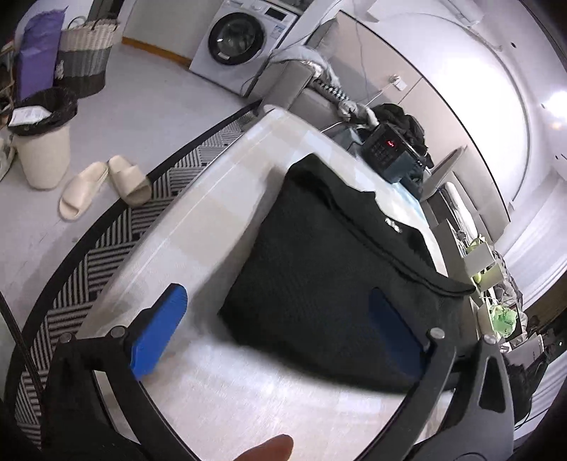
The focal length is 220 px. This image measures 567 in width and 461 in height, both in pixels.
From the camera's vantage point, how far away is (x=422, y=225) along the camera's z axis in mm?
704

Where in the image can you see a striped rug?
(71, 270)

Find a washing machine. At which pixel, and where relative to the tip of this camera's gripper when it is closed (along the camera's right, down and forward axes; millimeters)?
(241, 39), offset (-349, -1758, 1346)

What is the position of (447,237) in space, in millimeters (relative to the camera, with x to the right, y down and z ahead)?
(813, 66, 820)

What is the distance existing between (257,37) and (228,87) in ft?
2.038

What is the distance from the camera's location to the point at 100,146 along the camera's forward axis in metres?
0.778

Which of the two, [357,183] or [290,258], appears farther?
[357,183]

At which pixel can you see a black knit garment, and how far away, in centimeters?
(336, 266), 26.9 centimeters

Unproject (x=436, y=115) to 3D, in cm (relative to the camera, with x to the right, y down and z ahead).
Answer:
(213.2, -146.5, 209.9)

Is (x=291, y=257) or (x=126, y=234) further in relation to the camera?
(x=126, y=234)

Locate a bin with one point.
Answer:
[42, 142]

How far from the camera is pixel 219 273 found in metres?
0.201

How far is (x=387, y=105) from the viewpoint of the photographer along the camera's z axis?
6.548 ft

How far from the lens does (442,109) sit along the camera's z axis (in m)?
2.005

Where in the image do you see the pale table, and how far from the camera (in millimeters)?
(230, 184), 286 millimeters

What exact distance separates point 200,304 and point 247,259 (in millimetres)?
74

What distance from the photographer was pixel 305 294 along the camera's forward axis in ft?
0.718

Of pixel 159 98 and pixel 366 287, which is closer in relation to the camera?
pixel 366 287

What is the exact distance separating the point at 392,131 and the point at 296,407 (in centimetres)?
121.9

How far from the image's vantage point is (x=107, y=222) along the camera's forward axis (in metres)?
0.634

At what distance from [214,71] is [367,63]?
174.6cm

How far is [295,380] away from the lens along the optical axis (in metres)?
0.167
